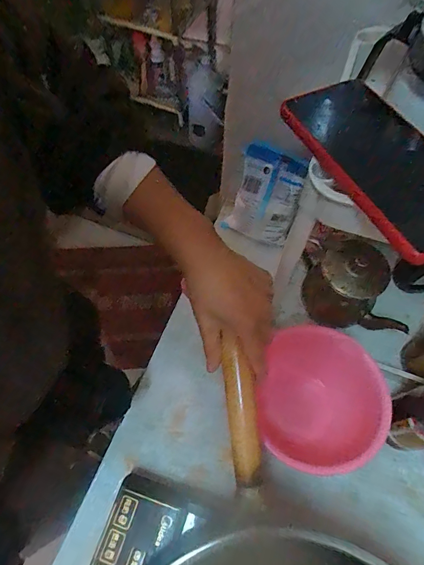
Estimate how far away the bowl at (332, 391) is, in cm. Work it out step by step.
Endpoints: (323, 326), (323, 476)
Actual span ≈ 17.2 cm
Span in pixels = 476 - 326 = 150 px
Focal length ≈ 370 px
Depth = focal length × actual span / span in pixels = 370 × 17.2 / 150 = 42.4 cm
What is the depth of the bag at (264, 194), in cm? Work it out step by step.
Endpoints: (280, 151), (252, 239)
Actual span ≈ 13.6 cm
Span in pixels = √((280 - 252)² + (239 - 151)²) = 92 px
Depth = focal length × actual span / span in pixels = 370 × 13.6 / 92 = 54.7 cm
